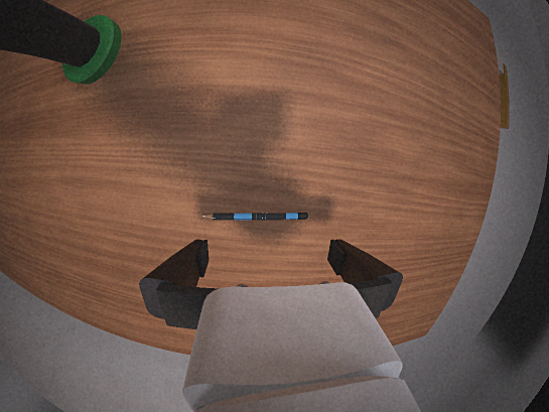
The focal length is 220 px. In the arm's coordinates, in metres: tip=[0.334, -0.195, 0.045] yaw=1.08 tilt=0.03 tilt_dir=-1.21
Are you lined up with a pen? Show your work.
Pen: pixel (258, 216)
Going straight down, the gripper lands at: (264, 207)
Gap right in the image ≈ -0.007 m
Gap up in the image ≈ -0.007 m
Image right, in the arm's axes = (cos(yaw), sin(yaw)) = (cos(1.08), sin(1.08)) = (0.471, 0.882)
Image up, in the arm's axes = (-sin(yaw), cos(yaw)) = (-0.882, 0.471)
Move = gap right · image right + gap up · image up = -0.007 · (0.471, 0.882) + (-0.007) · (-0.882, 0.471) = (0.003, -0.009) m
New position = tip + move = (0.334, -0.195) + (0.003, -0.009) = (0.337, -0.204) m
Distance to move = √(0.003² + (-0.009)²) = 0.009 m
Lined up (within 0.02 m)? 0.009 < 0.02, so yes
